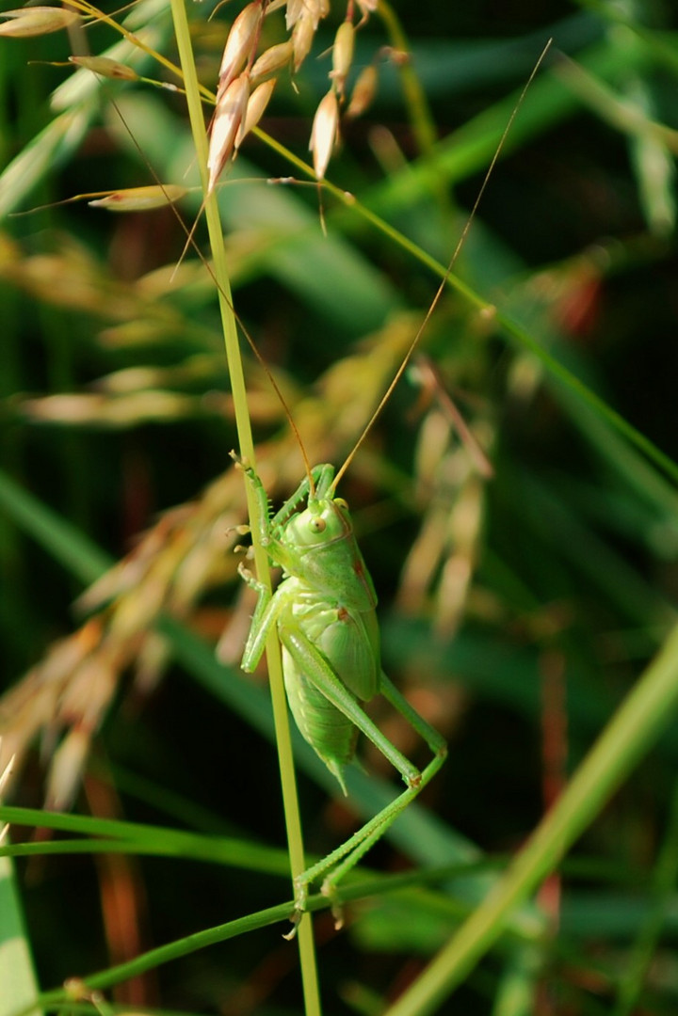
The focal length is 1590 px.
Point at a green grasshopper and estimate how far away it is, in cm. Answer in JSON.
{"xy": [335, 627], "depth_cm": 16.0}
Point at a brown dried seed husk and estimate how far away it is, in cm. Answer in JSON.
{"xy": [227, 126], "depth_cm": 12.6}
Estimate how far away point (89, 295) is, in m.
0.20
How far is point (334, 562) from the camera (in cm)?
16.0
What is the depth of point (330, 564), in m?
0.16
